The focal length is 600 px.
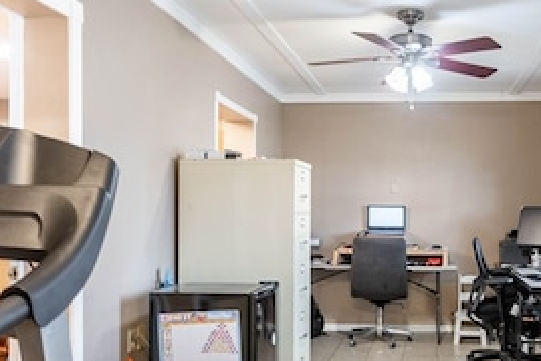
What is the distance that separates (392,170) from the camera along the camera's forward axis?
21.7 feet

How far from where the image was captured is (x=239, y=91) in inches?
216

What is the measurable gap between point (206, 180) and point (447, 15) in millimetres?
1919

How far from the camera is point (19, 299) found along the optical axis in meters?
0.81

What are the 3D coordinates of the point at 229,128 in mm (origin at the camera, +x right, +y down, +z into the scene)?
(-336, -457, 5940)

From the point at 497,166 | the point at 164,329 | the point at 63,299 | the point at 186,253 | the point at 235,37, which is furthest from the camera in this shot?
the point at 497,166

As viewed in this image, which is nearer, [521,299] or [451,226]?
[521,299]

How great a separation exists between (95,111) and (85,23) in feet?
1.33

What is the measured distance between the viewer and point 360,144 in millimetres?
6747

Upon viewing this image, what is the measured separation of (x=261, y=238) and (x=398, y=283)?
2.22 metres

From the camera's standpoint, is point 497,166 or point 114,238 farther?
point 497,166

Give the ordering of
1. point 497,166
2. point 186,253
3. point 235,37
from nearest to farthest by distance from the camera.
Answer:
1. point 186,253
2. point 235,37
3. point 497,166

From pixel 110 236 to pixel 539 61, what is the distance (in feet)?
12.4

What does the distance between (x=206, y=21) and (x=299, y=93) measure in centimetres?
246

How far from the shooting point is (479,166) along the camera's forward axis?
21.0ft

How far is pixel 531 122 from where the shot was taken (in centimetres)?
627

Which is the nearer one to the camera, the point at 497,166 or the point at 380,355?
the point at 380,355

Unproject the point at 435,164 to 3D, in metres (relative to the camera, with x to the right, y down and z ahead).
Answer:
(1.82, -0.18, 6.52)

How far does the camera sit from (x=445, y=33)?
4.43m

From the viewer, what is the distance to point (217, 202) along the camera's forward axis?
158 inches

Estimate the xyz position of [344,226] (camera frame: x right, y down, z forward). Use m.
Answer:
(0.84, 0.53, 6.71)

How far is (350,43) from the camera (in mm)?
4857

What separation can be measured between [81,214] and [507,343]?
4553 millimetres
